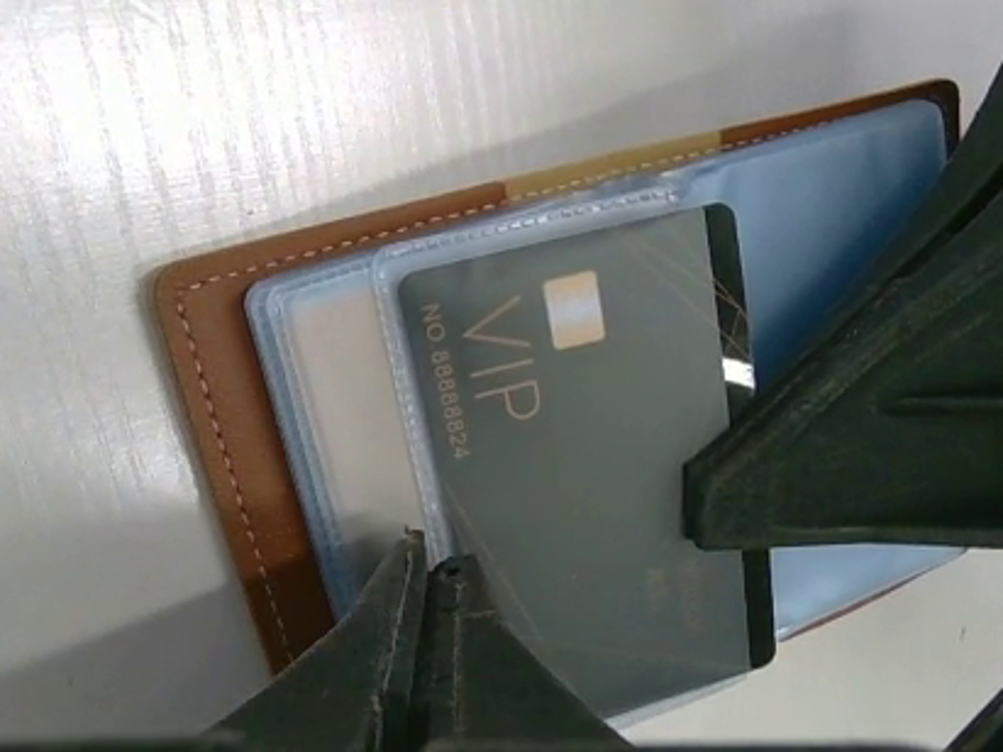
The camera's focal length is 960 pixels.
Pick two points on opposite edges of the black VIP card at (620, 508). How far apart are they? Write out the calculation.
Actual span ~ 8.2 cm
Edge pixels: (561, 240), (662, 696)
Span in the image = sqrt((662 - 561)**2 + (696 - 240)**2) = 467 px
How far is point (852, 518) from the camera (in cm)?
15.9
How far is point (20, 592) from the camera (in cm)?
12.5
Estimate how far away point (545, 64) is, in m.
0.172
